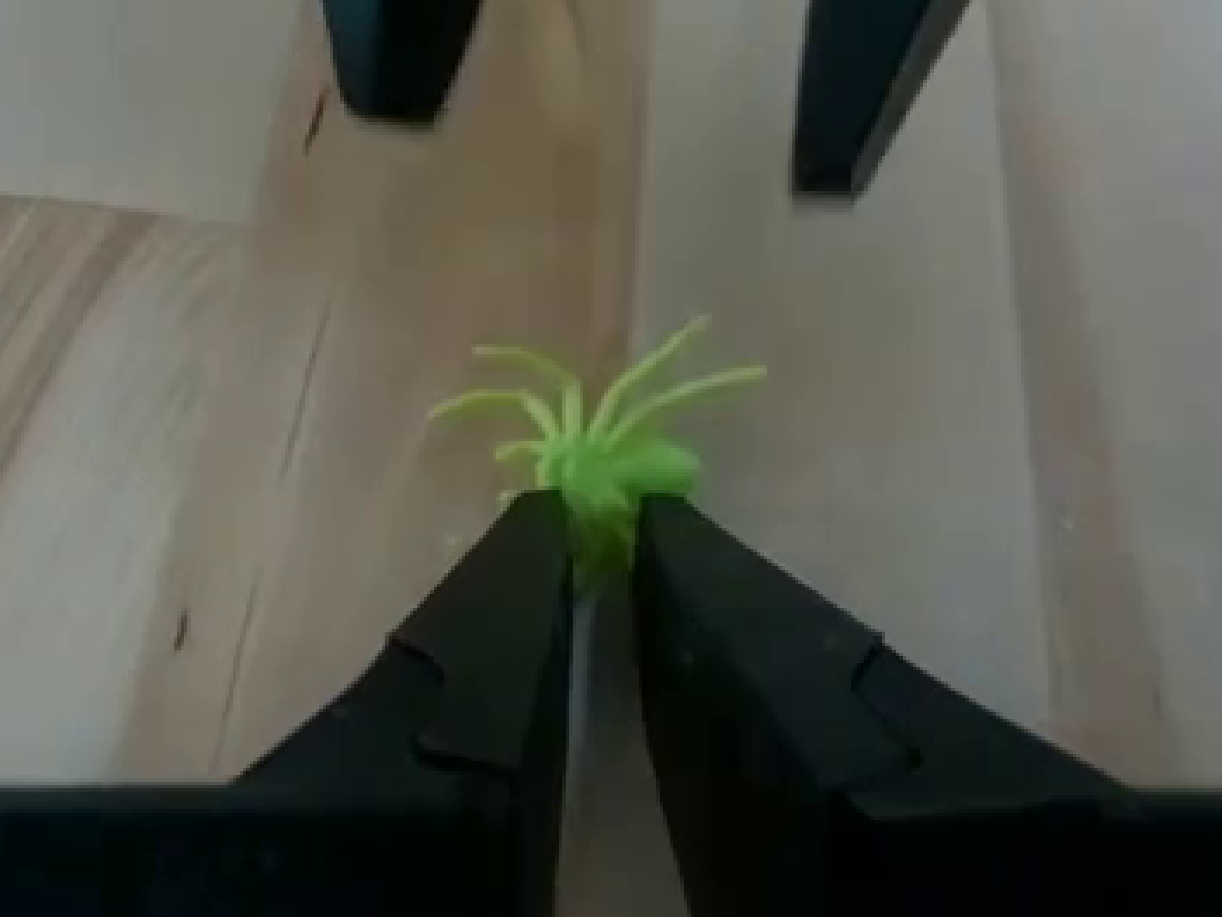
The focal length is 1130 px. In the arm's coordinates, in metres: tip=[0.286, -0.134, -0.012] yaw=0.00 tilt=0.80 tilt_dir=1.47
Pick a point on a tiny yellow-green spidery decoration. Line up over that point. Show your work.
Tiny yellow-green spidery decoration: pixel (609, 463)
Where the gripper would land: (600, 554)
Offset right in the picture ≈ 0.000 m
Offset up in the picture ≈ 0.008 m
Picture right, in the arm's axes = (cos(yaw), sin(yaw)) = (cos(0.00), sin(0.00)) = (1.000, 0.000)
Picture up, in the arm's axes = (-sin(yaw), cos(yaw)) = (0.000, 1.000)
Move = offset right × picture right + offset up × picture up = 0.000 × (1.000, 0.000) + 0.008 × (0.000, 1.000) = (0.000, 0.008) m
Target = tip + move = (0.286, -0.134) + (0.000, 0.008) = (0.286, -0.126) m
Distance to move = √(0.000² + 0.008²) = 0.008 m
Lined up before moving (within 0.02 m)? 0.008 < 0.02, so yes
